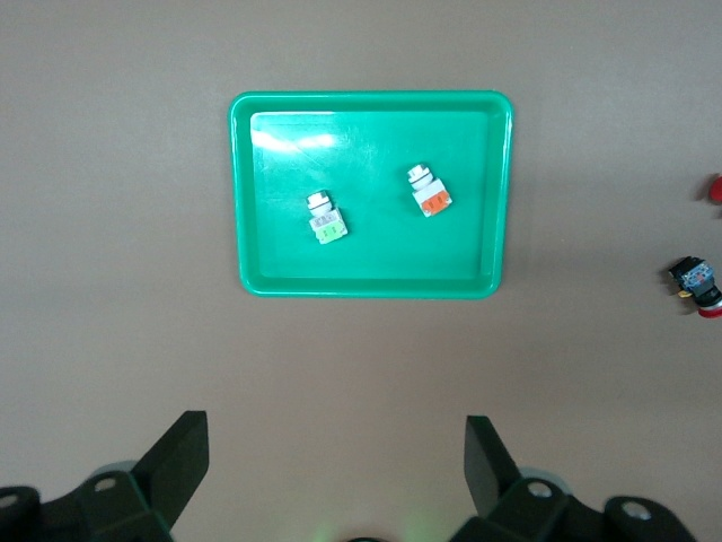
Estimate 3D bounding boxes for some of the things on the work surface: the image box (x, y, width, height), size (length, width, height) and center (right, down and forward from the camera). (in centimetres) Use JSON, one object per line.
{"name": "green plastic tray", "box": [229, 90, 284, 209], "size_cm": [33.5, 25.2, 2.3], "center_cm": [1.0, -9.0, 55.3]}

